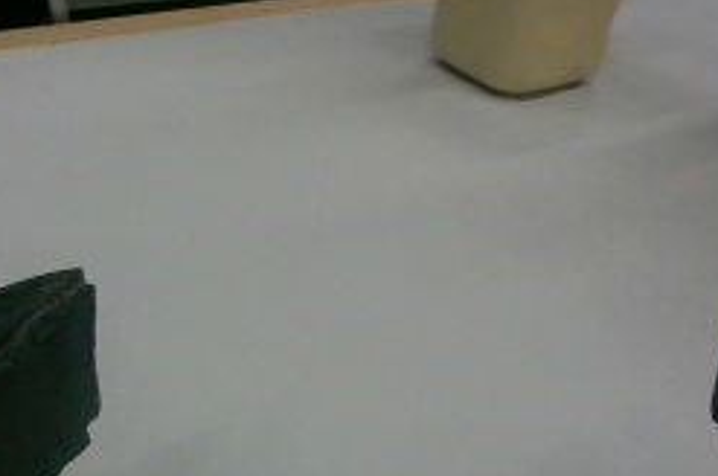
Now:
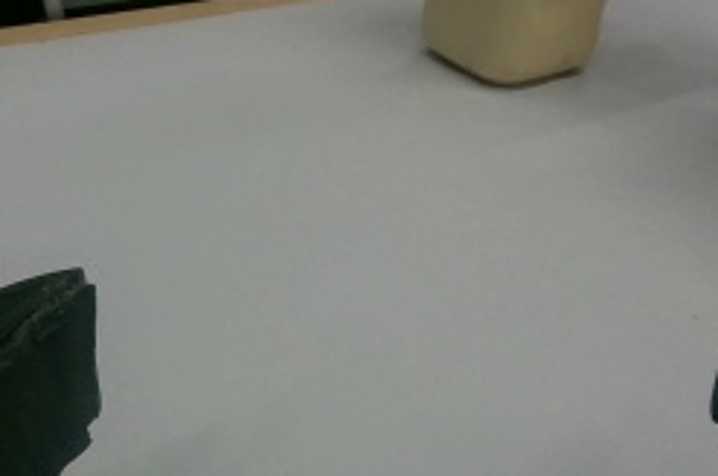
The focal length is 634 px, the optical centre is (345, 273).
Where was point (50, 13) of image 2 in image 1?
[56, 15]
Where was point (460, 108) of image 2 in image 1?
[469, 117]
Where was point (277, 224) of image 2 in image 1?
[288, 230]
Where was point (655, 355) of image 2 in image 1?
[665, 367]
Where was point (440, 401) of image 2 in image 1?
[451, 410]
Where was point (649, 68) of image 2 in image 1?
[656, 80]
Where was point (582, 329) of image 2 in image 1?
[592, 339]
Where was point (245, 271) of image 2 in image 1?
[256, 276]
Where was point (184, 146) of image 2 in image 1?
[194, 150]
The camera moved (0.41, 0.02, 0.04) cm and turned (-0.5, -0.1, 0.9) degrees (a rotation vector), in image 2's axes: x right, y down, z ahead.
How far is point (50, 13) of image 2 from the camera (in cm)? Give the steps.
Same point in image 1: (56, 15)
Lens distortion: small
With the camera's turn undone = (56, 15) rotated by (0.5, 0.1, -0.9) degrees = (52, 13)
Disparity in x = 52 − 50 = 2 px, too small to triangulate
Depth ≈ 152.7 cm
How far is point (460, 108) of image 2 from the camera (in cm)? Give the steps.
Same point in image 1: (469, 117)
Lens distortion: small
With the camera's turn undone = (469, 117) rotated by (0.5, 0.1, -0.9) degrees = (468, 109)
Disparity in x = 468 − 460 = 8 px, too small to triangulate
Depth ≈ 32.8 cm
